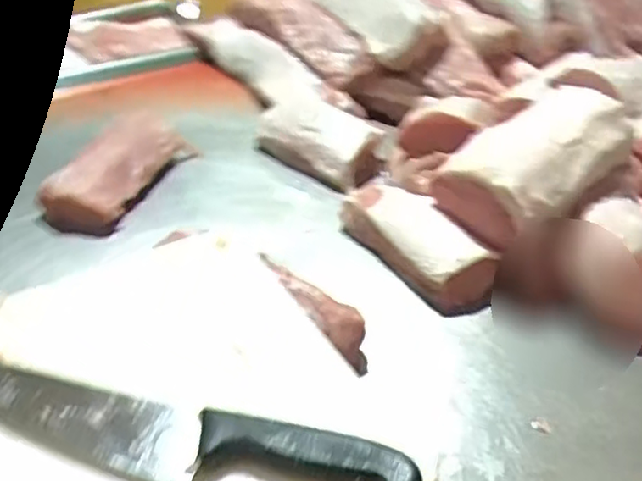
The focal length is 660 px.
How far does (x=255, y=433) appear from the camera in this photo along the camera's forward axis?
395mm

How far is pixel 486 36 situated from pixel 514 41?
0.048m

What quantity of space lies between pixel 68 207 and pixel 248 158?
27.8cm

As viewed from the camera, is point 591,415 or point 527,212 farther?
point 527,212

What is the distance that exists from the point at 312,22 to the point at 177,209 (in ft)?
1.569

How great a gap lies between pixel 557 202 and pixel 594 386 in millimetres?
194

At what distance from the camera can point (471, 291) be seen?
0.721 m

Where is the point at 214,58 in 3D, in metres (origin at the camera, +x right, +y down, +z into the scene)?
(-0.204, -0.348, 1.253)

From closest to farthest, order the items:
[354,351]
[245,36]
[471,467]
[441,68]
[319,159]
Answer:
[471,467] < [354,351] < [319,159] < [441,68] < [245,36]

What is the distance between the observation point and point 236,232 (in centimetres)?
83.6

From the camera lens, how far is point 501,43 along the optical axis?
110.8 cm

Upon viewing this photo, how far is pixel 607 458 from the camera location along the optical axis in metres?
0.581

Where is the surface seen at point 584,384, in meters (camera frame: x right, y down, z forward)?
(0.257, 0.141, 0.641)

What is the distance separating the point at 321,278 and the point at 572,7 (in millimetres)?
725

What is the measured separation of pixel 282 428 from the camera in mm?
394

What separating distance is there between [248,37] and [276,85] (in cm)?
15.6

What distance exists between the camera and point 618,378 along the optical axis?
25.32 inches

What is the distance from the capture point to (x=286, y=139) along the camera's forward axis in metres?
0.954

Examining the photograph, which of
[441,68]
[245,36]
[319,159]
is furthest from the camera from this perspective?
[245,36]

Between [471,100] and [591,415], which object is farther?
[471,100]

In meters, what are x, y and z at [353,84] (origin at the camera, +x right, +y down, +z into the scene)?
(0.055, -0.267, 1.123)

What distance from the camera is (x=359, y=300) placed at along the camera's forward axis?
2.371 feet

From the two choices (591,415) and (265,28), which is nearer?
(591,415)
